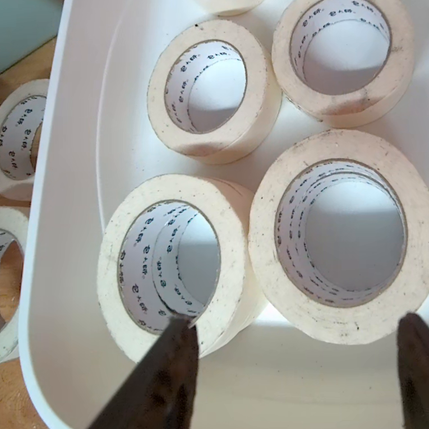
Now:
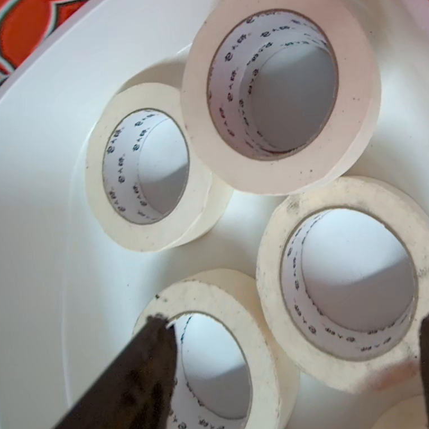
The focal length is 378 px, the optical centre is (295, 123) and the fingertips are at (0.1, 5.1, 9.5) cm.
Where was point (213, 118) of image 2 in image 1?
out of view
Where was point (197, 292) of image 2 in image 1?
[227, 28]
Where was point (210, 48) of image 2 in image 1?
out of view
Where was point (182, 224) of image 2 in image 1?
out of view
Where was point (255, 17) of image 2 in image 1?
out of view
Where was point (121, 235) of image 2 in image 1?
out of view
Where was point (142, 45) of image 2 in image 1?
out of view
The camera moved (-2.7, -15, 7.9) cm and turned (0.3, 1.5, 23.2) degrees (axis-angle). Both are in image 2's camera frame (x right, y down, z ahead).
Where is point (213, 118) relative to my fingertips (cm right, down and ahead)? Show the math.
In image 1: out of view, so can't triangulate
Depth by eye ≈ 22.5 cm
Right of the camera = (x - centre x) * depth / focal length = (213 - 295) * 22.5 / 378 = -4.9 cm
Down from the camera = (y - centre y) * depth / focal length = (118 - 123) * 22.5 / 378 = -0.3 cm
Offset = (right, down, depth) - fingertips = (-4.9, -0.3, 22.5) - (0.1, 5.1, 9.5) = (-5.0, -5.4, 13.0) cm
Would closing now pinch that exact spot? no
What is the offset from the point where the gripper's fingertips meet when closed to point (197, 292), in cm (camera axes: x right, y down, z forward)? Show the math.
In image 1: (227, 28)
Lens distortion: small, but non-square pixels can throw off triangulation
Depth by eye ≈ 25.2 cm
Right of the camera ≈ -6.6 cm
Down from the camera ≈ 10.5 cm
Offset = (right, down, depth) - fingertips = (-6.6, 10.5, 25.2) - (0.1, 5.1, 9.5) = (-6.7, 5.4, 15.7) cm
Would closing now pinch that exact spot? no
